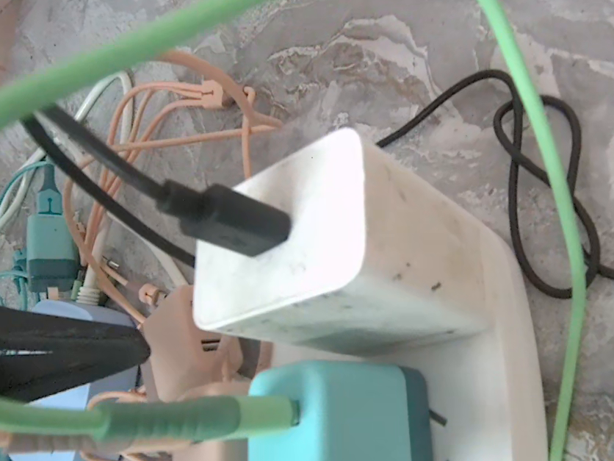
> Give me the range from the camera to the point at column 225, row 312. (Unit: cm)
11.3 cm
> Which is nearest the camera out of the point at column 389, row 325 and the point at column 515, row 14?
the point at column 389, row 325
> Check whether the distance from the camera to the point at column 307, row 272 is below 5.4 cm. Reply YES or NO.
NO
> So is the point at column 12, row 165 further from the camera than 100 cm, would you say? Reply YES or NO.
NO
